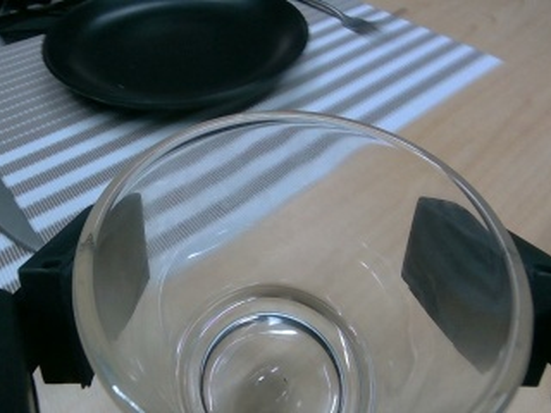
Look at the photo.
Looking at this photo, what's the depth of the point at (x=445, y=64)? 0.331 m or so.
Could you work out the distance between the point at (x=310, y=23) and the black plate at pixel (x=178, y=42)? 0.133 m
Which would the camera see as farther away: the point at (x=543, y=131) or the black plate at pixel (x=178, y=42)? I think the black plate at pixel (x=178, y=42).
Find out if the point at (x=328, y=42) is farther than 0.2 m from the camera yes
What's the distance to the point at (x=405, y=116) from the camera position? Maybe 0.281 m.
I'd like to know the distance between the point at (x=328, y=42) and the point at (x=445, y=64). Around 0.102 m, point to point.
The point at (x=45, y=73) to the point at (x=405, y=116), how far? I'd say 0.288 m.
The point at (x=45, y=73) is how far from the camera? Somewhere near 0.292 m.
